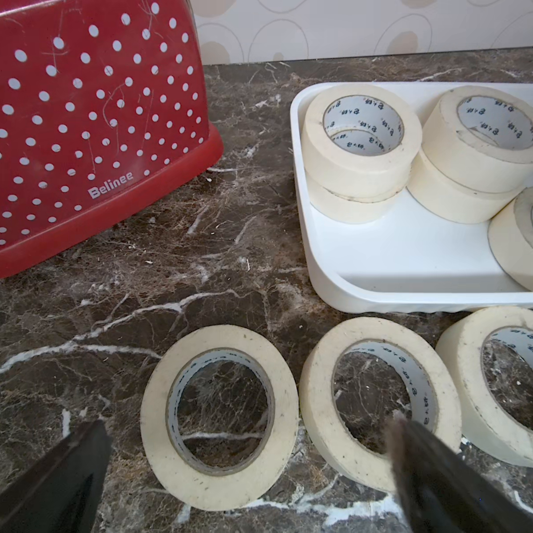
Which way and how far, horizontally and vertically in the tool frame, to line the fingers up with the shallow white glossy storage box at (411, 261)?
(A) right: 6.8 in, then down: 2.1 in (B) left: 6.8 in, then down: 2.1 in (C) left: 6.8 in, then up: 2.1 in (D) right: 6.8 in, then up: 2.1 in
A
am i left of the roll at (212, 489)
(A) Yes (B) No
B
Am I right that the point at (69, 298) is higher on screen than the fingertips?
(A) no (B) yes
B
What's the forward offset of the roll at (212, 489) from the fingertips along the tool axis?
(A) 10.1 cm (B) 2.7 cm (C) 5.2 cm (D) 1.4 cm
C
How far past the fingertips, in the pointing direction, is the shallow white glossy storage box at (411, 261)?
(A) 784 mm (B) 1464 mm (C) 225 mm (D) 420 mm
C
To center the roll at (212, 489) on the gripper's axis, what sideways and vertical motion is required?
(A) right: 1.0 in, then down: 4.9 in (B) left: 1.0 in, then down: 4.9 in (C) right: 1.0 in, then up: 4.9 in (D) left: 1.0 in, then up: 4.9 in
B
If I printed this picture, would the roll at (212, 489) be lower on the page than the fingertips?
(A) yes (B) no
A
